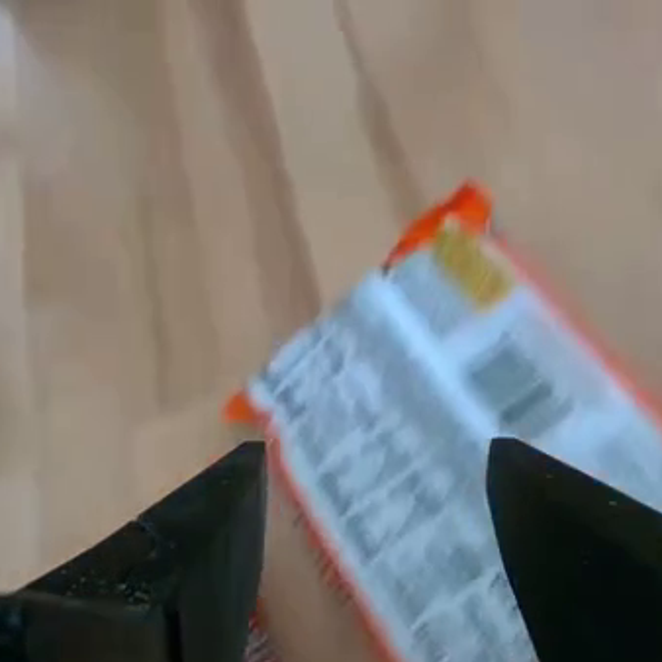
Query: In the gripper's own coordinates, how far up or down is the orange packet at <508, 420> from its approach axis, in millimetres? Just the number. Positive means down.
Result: 24
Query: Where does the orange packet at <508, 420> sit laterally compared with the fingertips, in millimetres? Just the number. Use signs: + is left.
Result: -44
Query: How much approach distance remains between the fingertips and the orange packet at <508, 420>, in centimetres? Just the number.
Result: 6.4
